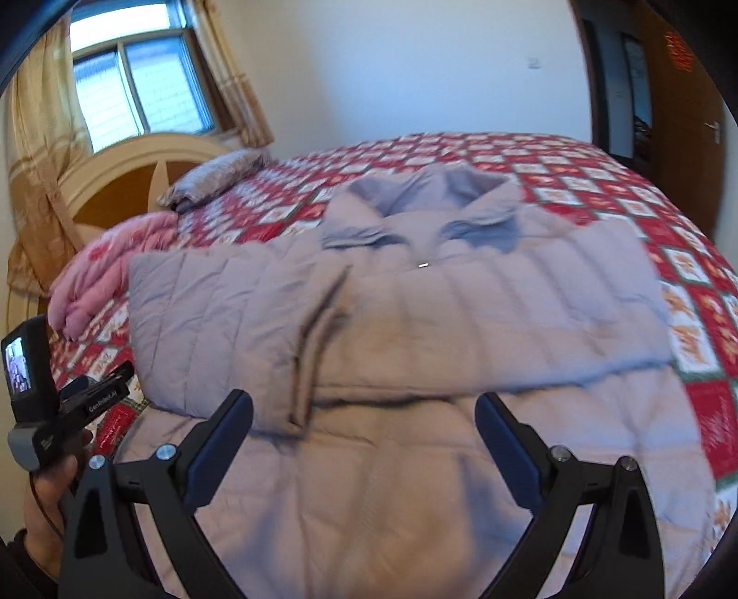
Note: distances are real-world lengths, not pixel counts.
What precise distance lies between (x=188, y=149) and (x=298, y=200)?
3.711 feet

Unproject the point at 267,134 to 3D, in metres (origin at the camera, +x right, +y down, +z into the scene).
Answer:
(-0.623, -1.222, 1.547)

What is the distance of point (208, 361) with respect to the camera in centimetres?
18.3

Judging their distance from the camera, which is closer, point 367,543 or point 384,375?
point 367,543

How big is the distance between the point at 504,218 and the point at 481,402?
22.9cm

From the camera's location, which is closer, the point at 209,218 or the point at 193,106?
the point at 209,218

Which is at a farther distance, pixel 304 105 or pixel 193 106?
pixel 304 105

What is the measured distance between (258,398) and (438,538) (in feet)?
0.416

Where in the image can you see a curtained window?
[138,87]

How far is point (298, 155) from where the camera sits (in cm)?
181.5

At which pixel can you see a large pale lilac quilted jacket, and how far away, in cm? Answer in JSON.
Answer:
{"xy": [415, 314], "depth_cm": 20.1}

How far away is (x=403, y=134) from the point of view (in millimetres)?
1598

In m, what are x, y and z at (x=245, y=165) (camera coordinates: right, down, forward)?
(-0.563, -0.740, 1.166)

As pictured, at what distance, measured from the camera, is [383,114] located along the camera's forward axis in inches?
60.21

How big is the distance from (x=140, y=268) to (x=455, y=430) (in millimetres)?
304

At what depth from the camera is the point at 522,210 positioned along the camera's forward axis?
0.943ft

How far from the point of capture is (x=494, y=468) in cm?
11.1

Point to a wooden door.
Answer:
(682, 106)

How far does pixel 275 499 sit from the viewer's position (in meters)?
0.118

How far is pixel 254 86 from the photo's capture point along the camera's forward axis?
1.413 meters
